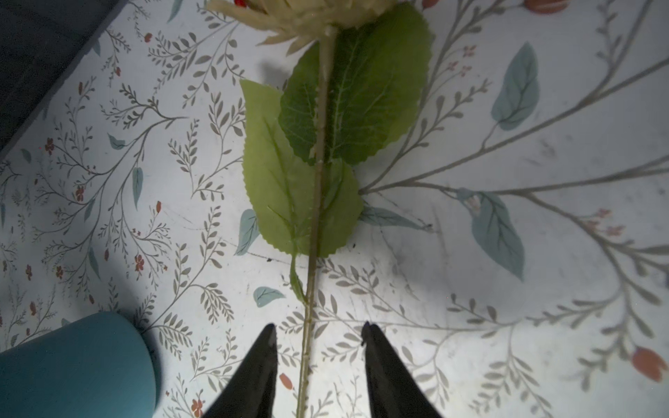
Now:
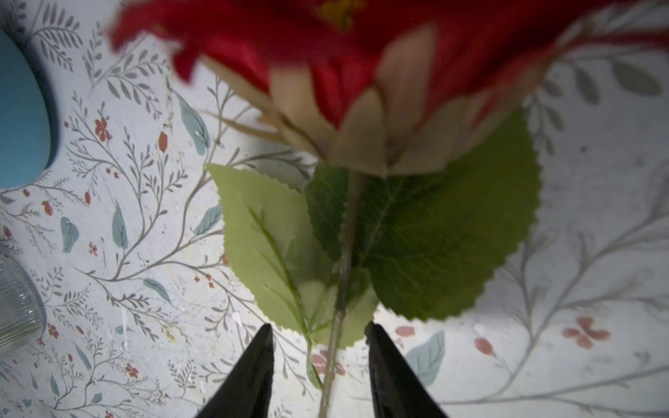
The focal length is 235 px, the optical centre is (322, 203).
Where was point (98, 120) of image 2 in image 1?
[195, 400]
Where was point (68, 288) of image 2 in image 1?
out of view
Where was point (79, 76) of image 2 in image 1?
[185, 365]
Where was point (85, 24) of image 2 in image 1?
[196, 334]
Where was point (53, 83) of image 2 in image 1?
[163, 361]
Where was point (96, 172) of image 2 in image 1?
out of view
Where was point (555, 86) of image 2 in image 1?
out of view
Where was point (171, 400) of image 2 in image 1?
out of view
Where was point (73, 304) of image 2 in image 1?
out of view
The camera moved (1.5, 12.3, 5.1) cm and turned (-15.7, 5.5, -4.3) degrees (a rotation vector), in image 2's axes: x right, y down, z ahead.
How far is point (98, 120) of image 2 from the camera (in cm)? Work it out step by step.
Same point in image 1: (195, 400)
Lens distortion: small, but non-square pixels can throw off triangulation
Depth by eye ~ 13.9 cm
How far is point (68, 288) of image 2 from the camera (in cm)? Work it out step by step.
Same point in image 1: out of view, so can't triangulate
Depth by eye ~ 19.6 cm
